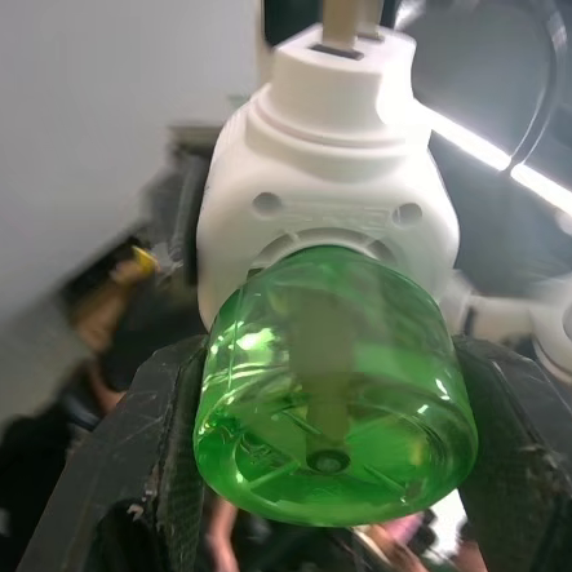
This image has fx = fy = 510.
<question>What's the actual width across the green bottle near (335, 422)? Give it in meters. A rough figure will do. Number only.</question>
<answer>0.04</answer>
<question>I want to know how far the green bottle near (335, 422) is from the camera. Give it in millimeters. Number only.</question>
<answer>73</answer>
